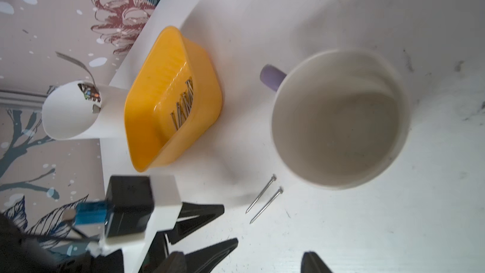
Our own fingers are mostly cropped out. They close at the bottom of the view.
(1) If we only count the gripper's forward direction, how far is the nail @ (280, 190) from the fingertips?
Solution: 147 mm
(2) How far apart sideways are the gripper tips and the nail @ (280, 190), and in what direction?
Solution: right: 48 mm
